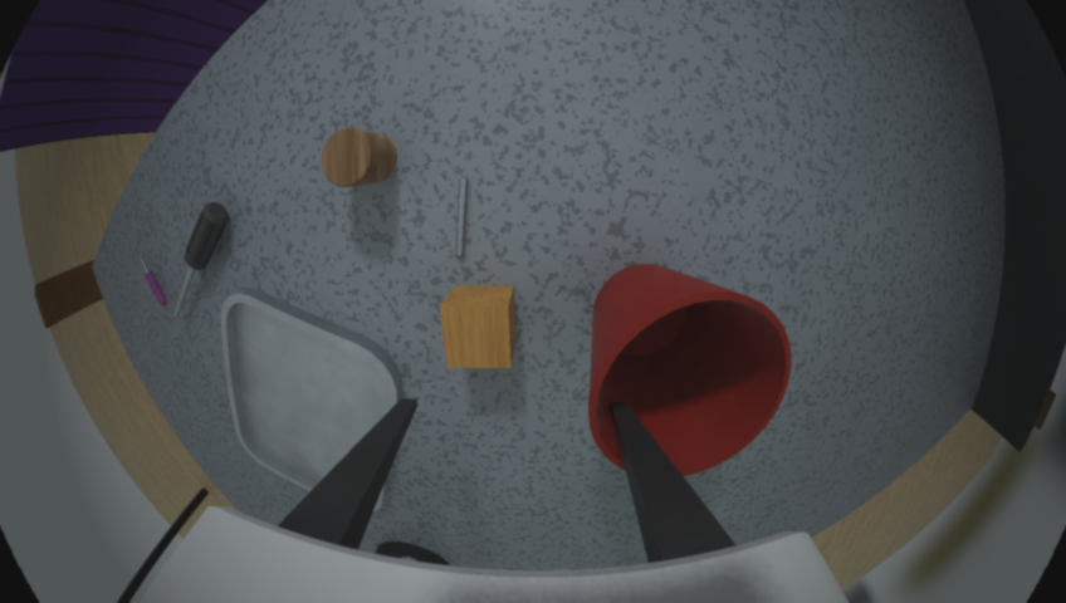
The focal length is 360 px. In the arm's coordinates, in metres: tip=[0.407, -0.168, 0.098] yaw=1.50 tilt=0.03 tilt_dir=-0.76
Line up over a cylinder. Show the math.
Cylinder: pixel (357, 157)
Going straight down, the gripper lands at: (520, 340)
Offset right in the picture ~ -0.078 m
Offset up in the picture ~ 0.113 m
Picture right, in the arm's axes = (cos(yaw), sin(yaw)) = (cos(1.50), sin(1.50)) = (0.071, 0.997)
Picture up, in the arm's axes = (-sin(yaw), cos(yaw)) = (-0.997, 0.071)
Move = offset right * picture right + offset up * picture up = -0.078 * (0.071, 0.997) + 0.113 * (-0.997, 0.071) = (-0.118, -0.070) m
Goal = tip + move = (0.407, -0.168) + (-0.118, -0.070) = (0.289, -0.238) m
Distance to move = sqrt((-0.118)**2 + (-0.070)**2) = 0.137 m
Already lined up (within 0.02 m)? 0.137 >= 0.02, so no
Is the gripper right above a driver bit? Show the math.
Driver bit: pixel (461, 216)
Going straight down, the gripper lands at: (520, 340)
Offset right in the picture ~ -0.032 m
Offset up in the picture ~ 0.077 m
Picture right, in the arm's axes = (cos(yaw), sin(yaw)) = (cos(1.50), sin(1.50)) = (0.071, 0.997)
Picture up, in the arm's axes = (-sin(yaw), cos(yaw)) = (-0.997, 0.071)
Move = offset right * picture right + offset up * picture up = -0.032 * (0.071, 0.997) + 0.077 * (-0.997, 0.071) = (-0.079, -0.026) m
Goal = tip + move = (0.407, -0.168) + (-0.079, -0.026) = (0.328, -0.194) m
Distance to move = sqrt((-0.079)**2 + (-0.026)**2) = 0.083 m
Lined up (within 0.02 m)? 0.083 >= 0.02, so no
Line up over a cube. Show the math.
Cube: pixel (479, 327)
Going straight down, the gripper lands at: (520, 340)
Offset right in the picture ~ -0.019 m
Offset up in the picture ~ 0.025 m
Picture right, in the arm's axes = (cos(yaw), sin(yaw)) = (cos(1.50), sin(1.50)) = (0.071, 0.997)
Picture up, in the arm's axes = (-sin(yaw), cos(yaw)) = (-0.997, 0.071)
Move = offset right * picture right + offset up * picture up = -0.019 * (0.071, 0.997) + 0.025 * (-0.997, 0.071) = (-0.026, -0.017) m
Goal = tip + move = (0.407, -0.168) + (-0.026, -0.017) = (0.381, -0.185) m
Distance to move = sqrt((-0.026)**2 + (-0.017)**2) = 0.031 m
Already lined up (within 0.02 m)? 0.031 >= 0.02, so no
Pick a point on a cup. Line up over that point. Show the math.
Cup: pixel (684, 364)
Going straight down, the gripper lands at: (520, 340)
Offset right in the picture ~ 0.097 m
Offset up in the picture ~ -0.003 m
Picture right, in the arm's axes = (cos(yaw), sin(yaw)) = (cos(1.50), sin(1.50)) = (0.071, 0.997)
Picture up, in the arm's axes = (-sin(yaw), cos(yaw)) = (-0.997, 0.071)
Move = offset right * picture right + offset up * picture up = 0.097 * (0.071, 0.997) + (-0.003) * (-0.997, 0.071) = (0.010, 0.096) m
Goal = tip + move = (0.407, -0.168) + (0.010, 0.096) = (0.417, -0.072) m
Distance to move = sqrt(0.010**2 + 0.096**2) = 0.097 m
Already lined up (within 0.02 m)? 0.097 >= 0.02, so no
